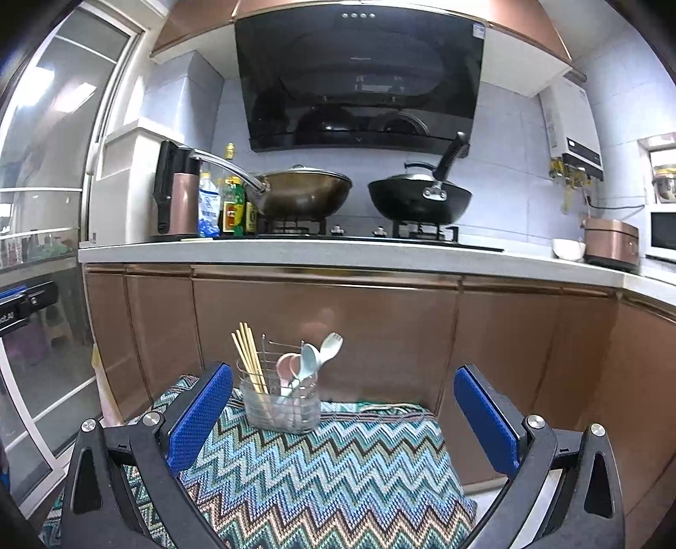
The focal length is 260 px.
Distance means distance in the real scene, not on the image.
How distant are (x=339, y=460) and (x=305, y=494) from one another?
9.0 centimetres

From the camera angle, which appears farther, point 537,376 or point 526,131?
point 526,131

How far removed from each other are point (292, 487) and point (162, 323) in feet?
1.621

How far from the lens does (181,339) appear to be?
1.770 ft

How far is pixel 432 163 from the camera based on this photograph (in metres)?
0.940

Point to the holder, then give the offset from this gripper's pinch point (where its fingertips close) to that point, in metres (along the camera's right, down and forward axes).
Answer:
(281, 408), offset (-0.108, 0.170, 0.276)

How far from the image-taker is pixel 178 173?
0.525 m

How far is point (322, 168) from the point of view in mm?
977

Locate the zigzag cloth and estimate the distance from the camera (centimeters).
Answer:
(330,473), 33.0 centimeters

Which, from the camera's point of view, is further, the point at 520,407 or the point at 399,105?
the point at 399,105

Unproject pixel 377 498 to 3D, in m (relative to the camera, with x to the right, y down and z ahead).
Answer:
(0.047, 0.302, 0.280)

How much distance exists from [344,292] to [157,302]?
467mm

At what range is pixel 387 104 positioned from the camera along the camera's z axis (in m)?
0.709

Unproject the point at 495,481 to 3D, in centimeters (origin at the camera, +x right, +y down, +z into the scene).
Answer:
(51.7, 66.2, 58.8)

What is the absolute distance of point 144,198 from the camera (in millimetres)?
536

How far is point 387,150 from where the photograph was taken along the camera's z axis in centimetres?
94.3

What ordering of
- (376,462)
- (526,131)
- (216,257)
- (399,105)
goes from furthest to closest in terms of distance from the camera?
(526,131) > (399,105) > (216,257) > (376,462)

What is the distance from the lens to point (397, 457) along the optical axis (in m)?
0.362

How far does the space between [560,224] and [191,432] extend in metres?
1.466
